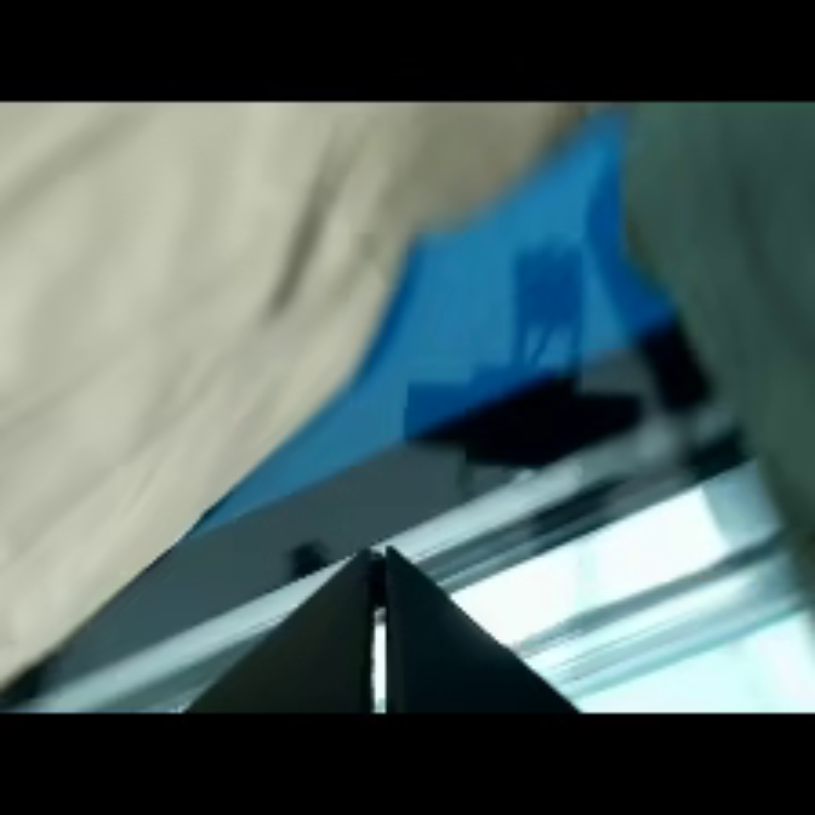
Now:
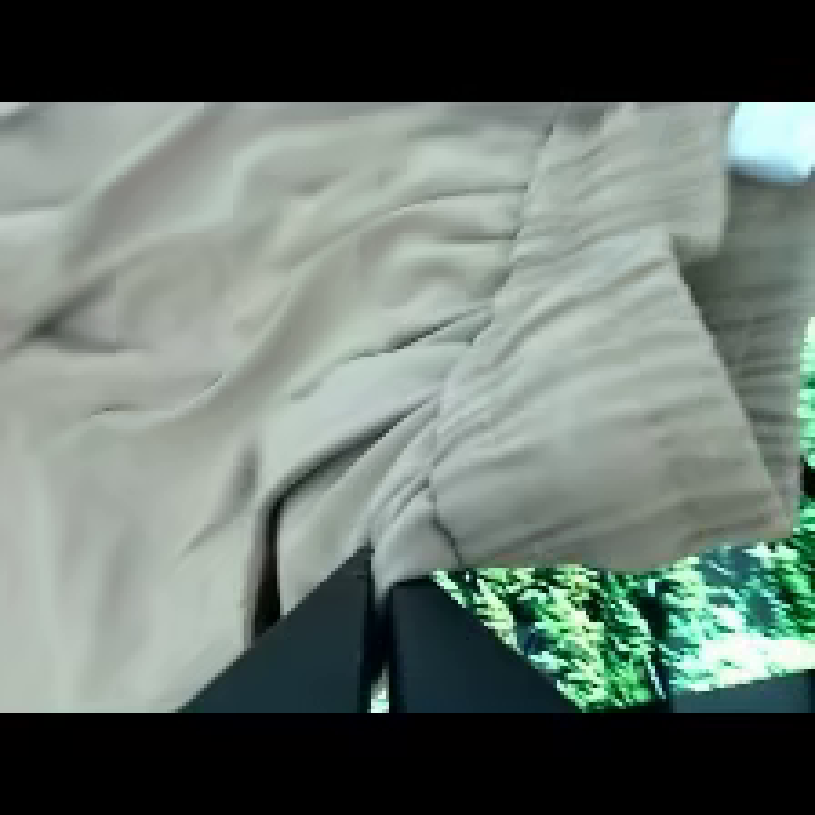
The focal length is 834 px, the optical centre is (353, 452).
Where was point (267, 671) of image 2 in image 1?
on the gripper
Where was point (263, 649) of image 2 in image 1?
on the gripper
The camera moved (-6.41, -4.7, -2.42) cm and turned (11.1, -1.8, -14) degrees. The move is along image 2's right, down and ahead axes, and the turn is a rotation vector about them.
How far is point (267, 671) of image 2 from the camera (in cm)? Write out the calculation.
In image 1: it moves with the camera, so can't triangulate
Depth by eye: about 13.3 cm
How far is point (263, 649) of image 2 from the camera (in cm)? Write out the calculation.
In image 1: it moves with the camera, so can't triangulate
Depth by eye: about 14.1 cm
